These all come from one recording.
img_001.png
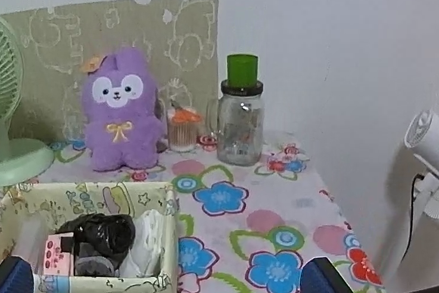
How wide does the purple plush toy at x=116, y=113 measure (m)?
Around 0.130 m, I'd say.
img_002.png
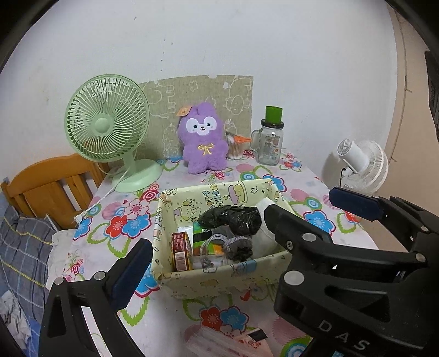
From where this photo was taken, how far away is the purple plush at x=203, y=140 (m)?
Estimated at 0.460 m.
